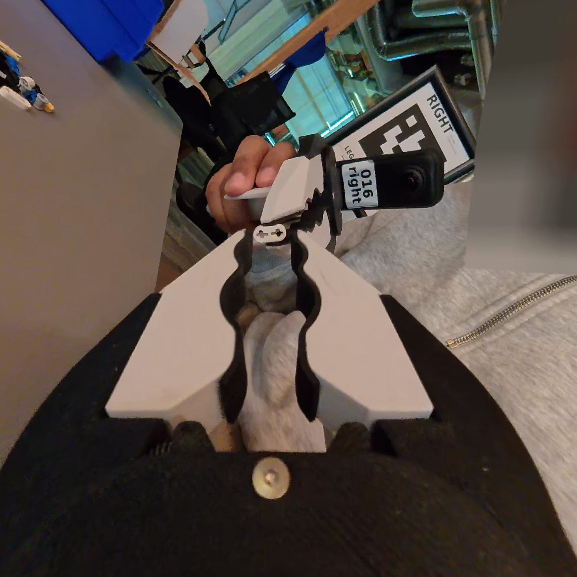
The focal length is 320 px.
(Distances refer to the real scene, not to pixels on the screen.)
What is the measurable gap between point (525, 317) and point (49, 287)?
0.284 metres

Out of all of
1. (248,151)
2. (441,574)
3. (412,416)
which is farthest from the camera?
(248,151)

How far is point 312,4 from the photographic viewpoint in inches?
177.49

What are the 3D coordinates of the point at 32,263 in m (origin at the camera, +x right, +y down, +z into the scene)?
(-0.112, -0.012, 0.133)

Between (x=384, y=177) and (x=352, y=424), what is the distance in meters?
0.234

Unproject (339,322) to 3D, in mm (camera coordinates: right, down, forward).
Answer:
(13, 8, 86)

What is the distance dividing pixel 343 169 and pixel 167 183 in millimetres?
184

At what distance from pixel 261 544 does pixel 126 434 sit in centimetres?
3.1

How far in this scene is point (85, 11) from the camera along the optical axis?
1.000ft

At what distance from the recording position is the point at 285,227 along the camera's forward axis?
0.162m

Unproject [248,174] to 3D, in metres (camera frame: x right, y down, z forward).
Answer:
(-0.026, -0.073, 0.194)

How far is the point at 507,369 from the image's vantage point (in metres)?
0.213

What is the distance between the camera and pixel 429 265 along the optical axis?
0.285 m

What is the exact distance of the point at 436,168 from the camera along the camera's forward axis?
23.5cm

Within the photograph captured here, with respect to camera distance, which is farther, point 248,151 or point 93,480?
point 248,151

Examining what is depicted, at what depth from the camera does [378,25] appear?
3224 millimetres

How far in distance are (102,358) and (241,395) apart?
0.111 feet

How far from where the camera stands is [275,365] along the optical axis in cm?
24.4

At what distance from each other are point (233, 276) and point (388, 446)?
0.062m

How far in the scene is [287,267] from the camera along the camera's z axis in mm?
331

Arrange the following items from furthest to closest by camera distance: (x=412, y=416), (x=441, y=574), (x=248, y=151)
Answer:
(x=248, y=151) → (x=412, y=416) → (x=441, y=574)
